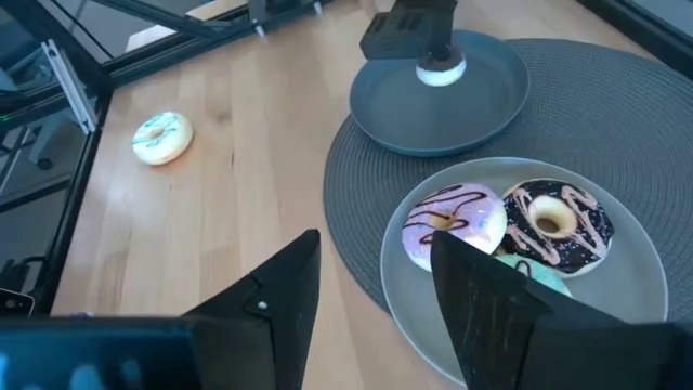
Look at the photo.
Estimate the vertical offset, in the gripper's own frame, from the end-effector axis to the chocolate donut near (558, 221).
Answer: 2.3 in down
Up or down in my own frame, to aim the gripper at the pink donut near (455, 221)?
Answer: down
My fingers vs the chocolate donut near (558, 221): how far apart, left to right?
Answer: 6.0 in to the right
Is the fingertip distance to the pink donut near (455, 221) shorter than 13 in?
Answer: yes
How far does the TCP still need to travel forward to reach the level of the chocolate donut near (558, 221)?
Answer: approx. 6.0 in
